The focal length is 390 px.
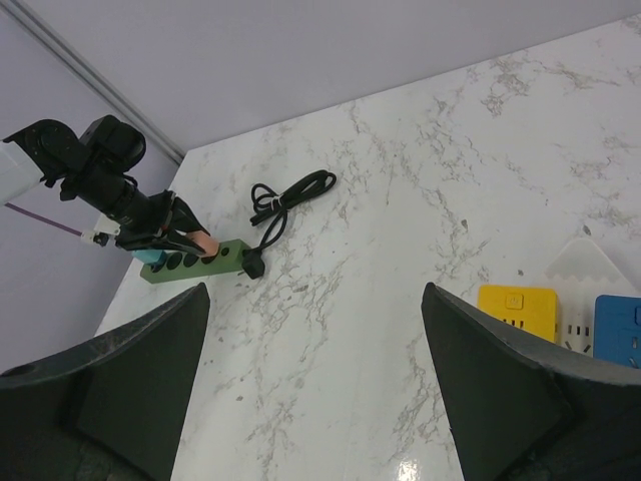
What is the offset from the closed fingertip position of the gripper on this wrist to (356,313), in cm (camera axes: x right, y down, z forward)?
(4.9, 7.0, 34.8)

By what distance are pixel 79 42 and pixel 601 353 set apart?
97.2 cm

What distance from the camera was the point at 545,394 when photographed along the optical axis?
70 mm

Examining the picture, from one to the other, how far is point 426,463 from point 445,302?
1.042 ft

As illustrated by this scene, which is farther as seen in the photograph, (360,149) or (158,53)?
(158,53)

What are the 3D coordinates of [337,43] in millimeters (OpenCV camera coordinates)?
(31, -338, 664)

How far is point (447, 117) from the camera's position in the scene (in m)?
0.60

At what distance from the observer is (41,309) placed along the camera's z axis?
0.75m

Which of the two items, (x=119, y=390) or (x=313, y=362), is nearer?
(x=119, y=390)

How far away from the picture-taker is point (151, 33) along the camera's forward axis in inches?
28.56

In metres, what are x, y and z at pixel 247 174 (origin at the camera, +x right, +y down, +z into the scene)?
(-0.145, -0.136, 0.800)

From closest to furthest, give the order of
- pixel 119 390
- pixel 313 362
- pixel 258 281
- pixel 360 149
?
1. pixel 119 390
2. pixel 313 362
3. pixel 258 281
4. pixel 360 149

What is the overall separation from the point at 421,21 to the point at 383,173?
24.4cm

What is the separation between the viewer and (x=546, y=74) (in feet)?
1.81

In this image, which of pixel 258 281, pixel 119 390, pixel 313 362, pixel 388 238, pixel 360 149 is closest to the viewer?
pixel 119 390

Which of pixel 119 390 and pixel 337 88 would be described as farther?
pixel 337 88

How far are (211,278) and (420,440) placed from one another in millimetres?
433

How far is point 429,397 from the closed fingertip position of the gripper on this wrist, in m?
0.31

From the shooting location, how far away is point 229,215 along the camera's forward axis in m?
0.75

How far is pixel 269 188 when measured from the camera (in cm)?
67.1

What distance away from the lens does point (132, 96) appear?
881mm

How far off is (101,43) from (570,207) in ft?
2.83

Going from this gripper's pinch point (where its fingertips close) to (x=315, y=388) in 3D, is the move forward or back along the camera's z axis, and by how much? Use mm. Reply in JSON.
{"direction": "forward", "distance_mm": 320}

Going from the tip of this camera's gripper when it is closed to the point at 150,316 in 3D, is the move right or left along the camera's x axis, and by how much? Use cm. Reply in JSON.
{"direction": "left", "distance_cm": 4.6}

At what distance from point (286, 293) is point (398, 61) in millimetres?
436

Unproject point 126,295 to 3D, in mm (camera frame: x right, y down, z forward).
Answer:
(-388, 108, 787)

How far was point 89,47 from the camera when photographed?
0.78 metres
